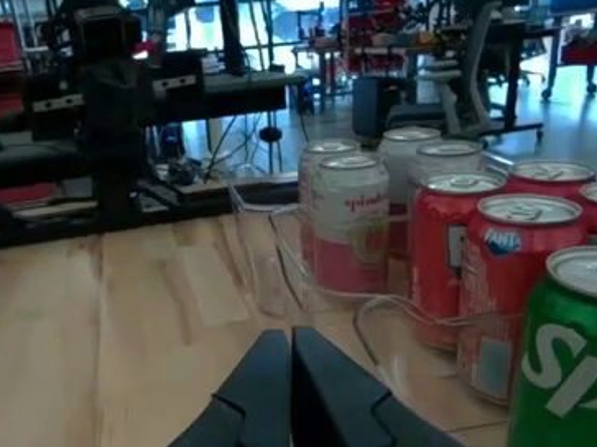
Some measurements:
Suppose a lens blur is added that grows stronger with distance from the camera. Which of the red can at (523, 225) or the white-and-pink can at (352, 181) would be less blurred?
the red can
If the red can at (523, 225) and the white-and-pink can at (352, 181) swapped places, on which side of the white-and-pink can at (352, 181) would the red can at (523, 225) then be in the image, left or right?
left
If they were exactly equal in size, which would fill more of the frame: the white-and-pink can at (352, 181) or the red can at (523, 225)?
the red can
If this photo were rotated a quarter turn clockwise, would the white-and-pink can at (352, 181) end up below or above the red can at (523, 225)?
above
